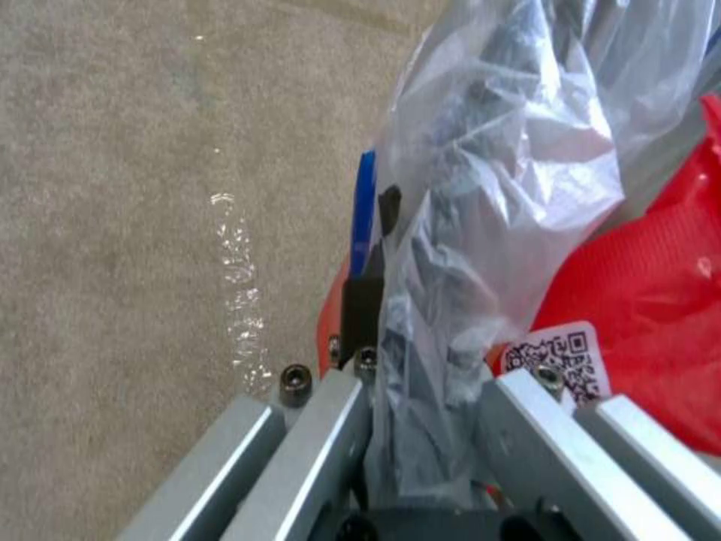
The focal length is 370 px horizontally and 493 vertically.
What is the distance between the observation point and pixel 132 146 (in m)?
0.449

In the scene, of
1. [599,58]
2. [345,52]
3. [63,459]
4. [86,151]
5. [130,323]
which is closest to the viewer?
[599,58]

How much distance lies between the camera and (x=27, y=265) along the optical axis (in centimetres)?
36.3

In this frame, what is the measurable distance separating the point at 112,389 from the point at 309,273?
0.233 m

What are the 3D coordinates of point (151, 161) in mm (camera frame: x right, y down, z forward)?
(-258, -100, 451)

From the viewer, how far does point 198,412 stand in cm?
37.7

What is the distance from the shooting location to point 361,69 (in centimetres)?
68.0

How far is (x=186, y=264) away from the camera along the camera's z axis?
42.6cm

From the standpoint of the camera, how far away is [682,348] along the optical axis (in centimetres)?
11.5

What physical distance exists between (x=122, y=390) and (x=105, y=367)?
25 millimetres

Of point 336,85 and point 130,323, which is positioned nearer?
point 130,323

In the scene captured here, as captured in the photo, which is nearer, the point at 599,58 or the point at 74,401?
the point at 599,58

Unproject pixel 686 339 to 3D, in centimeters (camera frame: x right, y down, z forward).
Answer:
(10.3, 1.6, 11.4)

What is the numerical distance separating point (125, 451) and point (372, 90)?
1.822 feet

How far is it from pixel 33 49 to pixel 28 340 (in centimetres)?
27.5

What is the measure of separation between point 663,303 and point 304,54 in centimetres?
61.7

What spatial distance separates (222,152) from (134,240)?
0.475ft

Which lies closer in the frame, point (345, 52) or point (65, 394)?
point (65, 394)

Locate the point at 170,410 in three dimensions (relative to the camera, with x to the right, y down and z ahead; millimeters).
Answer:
(-190, 106, 368)

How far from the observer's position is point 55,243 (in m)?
0.380

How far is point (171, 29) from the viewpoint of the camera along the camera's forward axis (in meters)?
0.523

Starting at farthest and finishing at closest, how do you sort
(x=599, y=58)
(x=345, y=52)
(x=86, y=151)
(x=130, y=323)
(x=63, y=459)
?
(x=345, y=52), (x=86, y=151), (x=130, y=323), (x=63, y=459), (x=599, y=58)

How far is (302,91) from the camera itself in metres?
0.597
